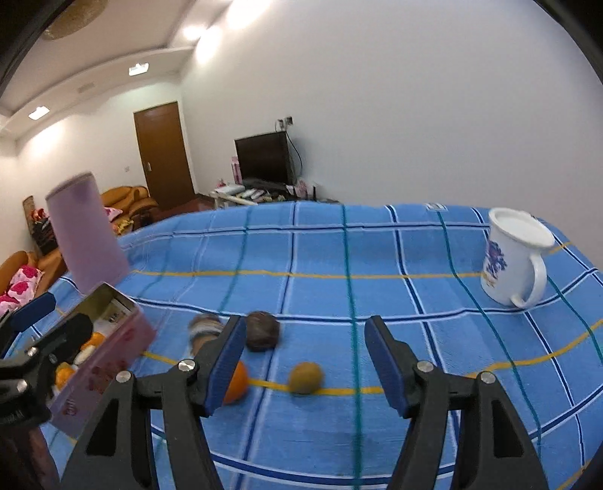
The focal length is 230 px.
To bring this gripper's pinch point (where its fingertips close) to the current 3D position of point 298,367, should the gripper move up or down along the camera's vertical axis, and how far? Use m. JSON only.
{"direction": "down", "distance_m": 0.050}

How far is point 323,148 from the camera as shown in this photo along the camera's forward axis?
1503 millimetres

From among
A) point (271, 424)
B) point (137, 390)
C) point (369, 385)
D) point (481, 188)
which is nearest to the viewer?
point (137, 390)

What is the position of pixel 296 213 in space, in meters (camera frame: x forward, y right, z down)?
(0.358, -0.012, -0.073)

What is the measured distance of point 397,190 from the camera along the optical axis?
124.0 centimetres

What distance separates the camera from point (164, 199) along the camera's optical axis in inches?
144.14

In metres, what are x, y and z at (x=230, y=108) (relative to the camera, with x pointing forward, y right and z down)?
(2.084, -0.815, -1.687)

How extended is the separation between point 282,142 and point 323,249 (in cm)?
152.0

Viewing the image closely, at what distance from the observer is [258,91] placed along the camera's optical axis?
5.489 ft

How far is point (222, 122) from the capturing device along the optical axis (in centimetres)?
234.1

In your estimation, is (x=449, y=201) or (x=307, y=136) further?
(x=307, y=136)

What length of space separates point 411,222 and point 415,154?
3.317 feet

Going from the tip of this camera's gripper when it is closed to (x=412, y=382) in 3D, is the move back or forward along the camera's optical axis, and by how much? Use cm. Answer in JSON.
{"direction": "back", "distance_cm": 6.3}

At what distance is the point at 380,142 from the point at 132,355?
1416mm

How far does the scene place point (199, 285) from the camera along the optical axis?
0.31m

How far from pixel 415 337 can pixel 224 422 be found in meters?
0.19

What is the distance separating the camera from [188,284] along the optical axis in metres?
0.32

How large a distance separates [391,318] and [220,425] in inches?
7.55

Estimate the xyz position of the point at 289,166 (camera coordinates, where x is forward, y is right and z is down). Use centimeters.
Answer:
(166.9, -11.0, -71.1)

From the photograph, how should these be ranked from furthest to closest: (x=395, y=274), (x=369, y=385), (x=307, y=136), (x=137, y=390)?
(x=307, y=136), (x=395, y=274), (x=369, y=385), (x=137, y=390)

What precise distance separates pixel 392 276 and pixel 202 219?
1.097ft

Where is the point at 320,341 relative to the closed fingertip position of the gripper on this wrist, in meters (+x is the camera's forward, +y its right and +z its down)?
(0.082, 0.014, 0.042)

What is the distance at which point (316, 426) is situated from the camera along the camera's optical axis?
0.14 metres

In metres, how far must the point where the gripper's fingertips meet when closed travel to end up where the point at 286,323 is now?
0.11

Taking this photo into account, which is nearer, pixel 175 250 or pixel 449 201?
pixel 175 250

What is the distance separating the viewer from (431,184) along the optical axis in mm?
1065

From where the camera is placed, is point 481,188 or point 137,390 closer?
point 137,390
